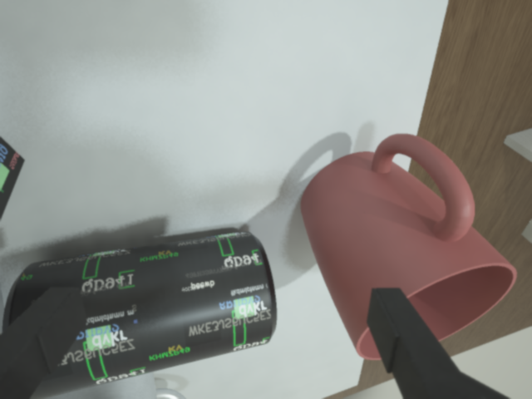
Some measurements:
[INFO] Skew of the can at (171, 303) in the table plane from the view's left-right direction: 6 degrees
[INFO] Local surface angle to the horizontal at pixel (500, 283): 90 degrees
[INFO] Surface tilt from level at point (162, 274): 83 degrees
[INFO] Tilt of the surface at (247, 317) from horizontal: 33 degrees
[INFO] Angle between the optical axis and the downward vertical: 45 degrees
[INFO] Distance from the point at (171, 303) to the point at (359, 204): 10.3 cm
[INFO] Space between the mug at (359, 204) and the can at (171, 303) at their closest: 2.7 cm
